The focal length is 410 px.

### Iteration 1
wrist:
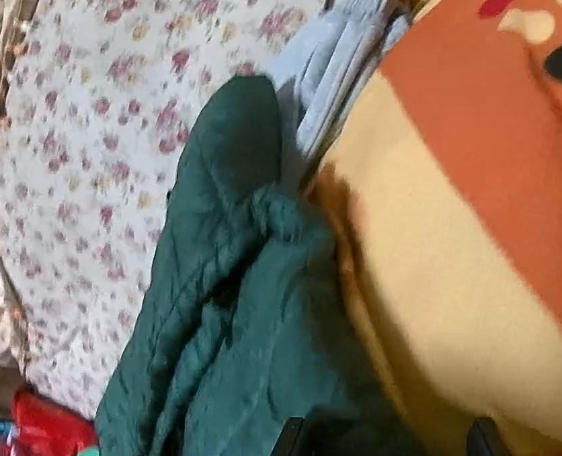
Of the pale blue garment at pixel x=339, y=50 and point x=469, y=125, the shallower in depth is point x=469, y=125.

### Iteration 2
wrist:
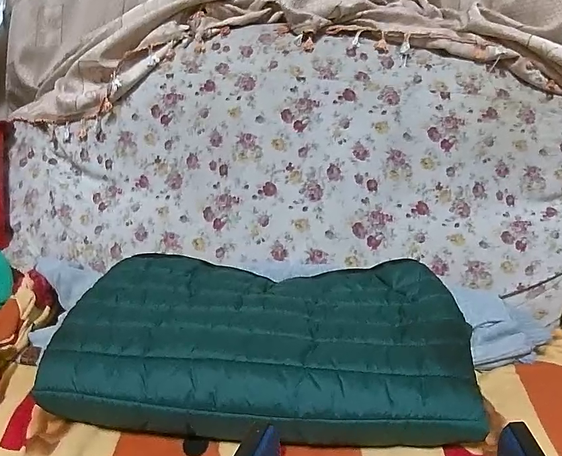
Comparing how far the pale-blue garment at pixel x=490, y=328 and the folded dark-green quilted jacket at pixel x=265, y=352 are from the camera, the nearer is the folded dark-green quilted jacket.
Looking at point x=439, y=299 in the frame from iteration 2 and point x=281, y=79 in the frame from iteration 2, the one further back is point x=281, y=79 in the frame from iteration 2.
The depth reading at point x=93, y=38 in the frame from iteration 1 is 51 centimetres.
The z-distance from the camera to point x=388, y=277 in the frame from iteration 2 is 53 centimetres.
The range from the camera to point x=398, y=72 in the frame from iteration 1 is 27 centimetres.
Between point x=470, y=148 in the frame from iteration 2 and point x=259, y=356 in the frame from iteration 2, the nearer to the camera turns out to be point x=259, y=356 in the frame from iteration 2.
